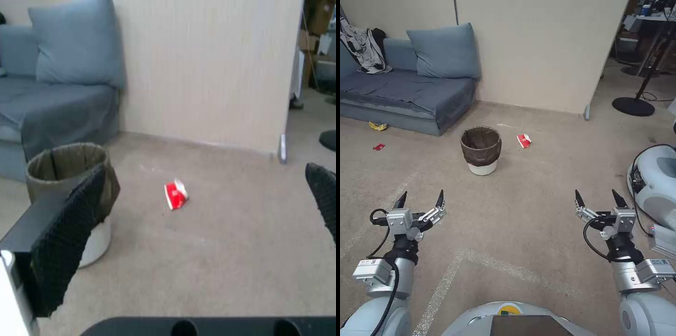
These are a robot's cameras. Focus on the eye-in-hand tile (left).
1. Tell me the distance from the viewpoint to pixel (261, 266).
0.76 meters
2. Pixel (203, 36): less than 0.7 meters from camera? Answer yes or no.
no
3. The red-and-white carton @ (175, 194) and pixel (261, 266): distance?
0.47 meters
4. Please determine how far apart pixel (203, 36) and pixel (227, 48) are.
0.16 meters
5. Let me know the depth of the red-and-white carton @ (175, 194).
1.10 meters
